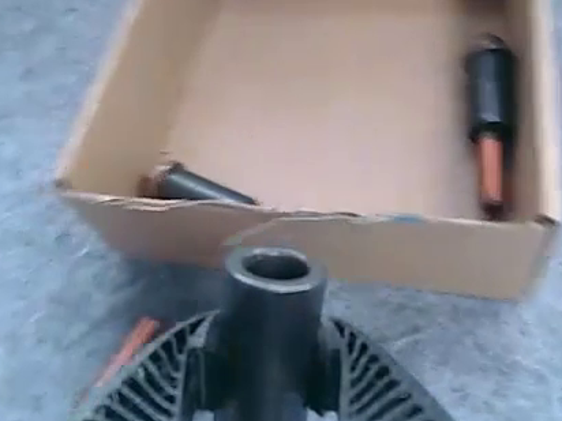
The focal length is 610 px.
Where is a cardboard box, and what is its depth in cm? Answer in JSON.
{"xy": [287, 59], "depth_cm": 28.0}
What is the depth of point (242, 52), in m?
0.286
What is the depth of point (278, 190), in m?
0.242
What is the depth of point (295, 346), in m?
0.109
